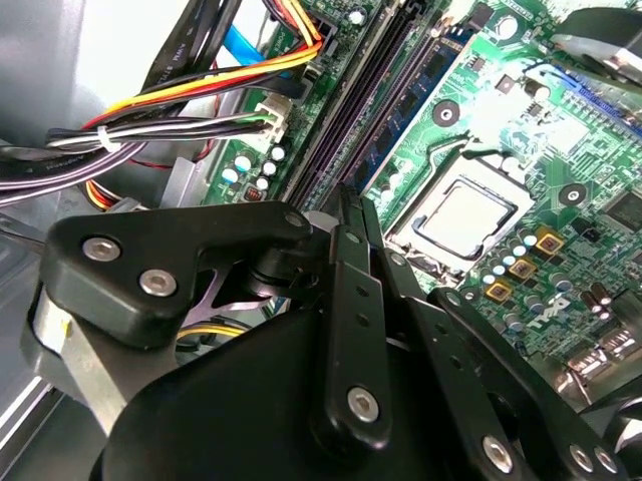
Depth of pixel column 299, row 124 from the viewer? It's roughly 17.9 cm from the lens.
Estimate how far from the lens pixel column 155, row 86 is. Maybe 13.0 cm.
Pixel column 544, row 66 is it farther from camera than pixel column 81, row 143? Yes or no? yes
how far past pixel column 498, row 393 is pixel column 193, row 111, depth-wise Just about 9.8 cm.
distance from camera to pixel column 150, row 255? Its depth is about 7.8 cm.
